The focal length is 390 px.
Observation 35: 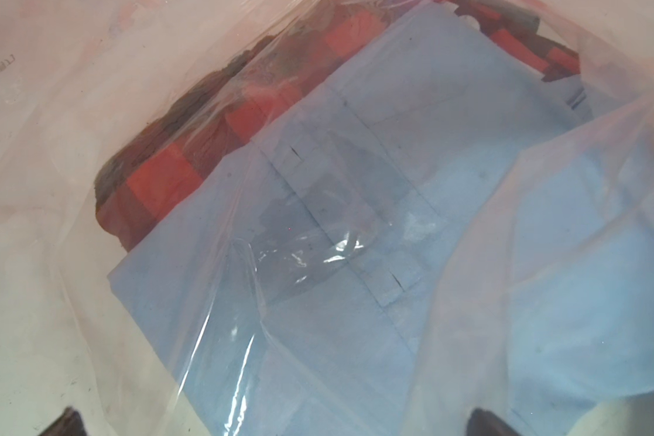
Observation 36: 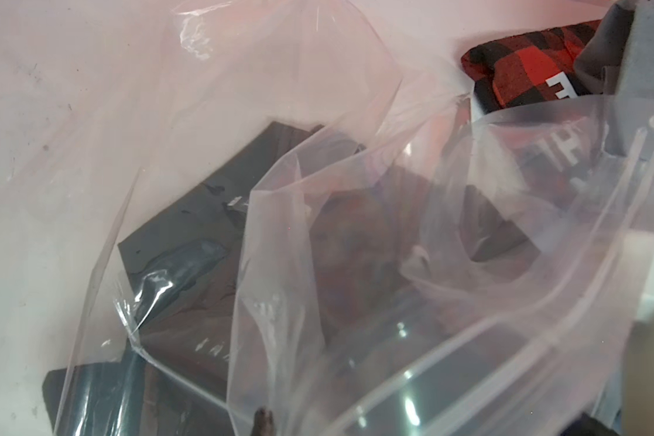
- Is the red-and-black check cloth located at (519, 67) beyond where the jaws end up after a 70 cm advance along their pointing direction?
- nope
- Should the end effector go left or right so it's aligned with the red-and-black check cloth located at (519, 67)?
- right
